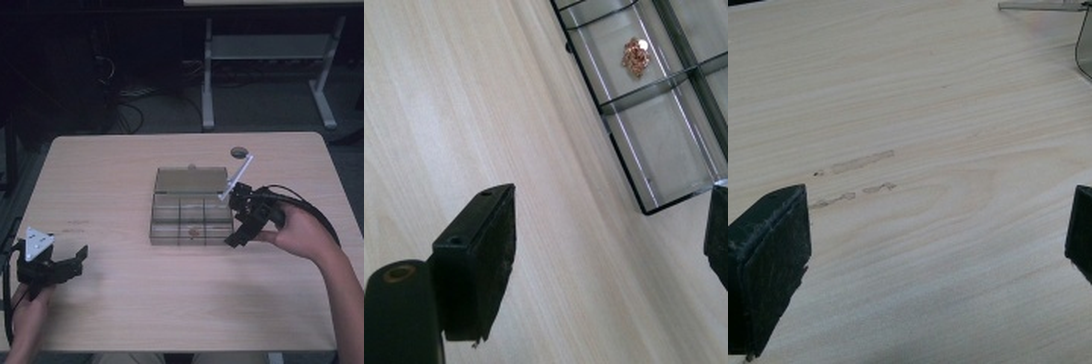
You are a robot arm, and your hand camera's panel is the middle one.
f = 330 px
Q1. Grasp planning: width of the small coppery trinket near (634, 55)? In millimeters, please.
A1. around 16 millimetres

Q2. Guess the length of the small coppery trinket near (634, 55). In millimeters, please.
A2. around 23 millimetres

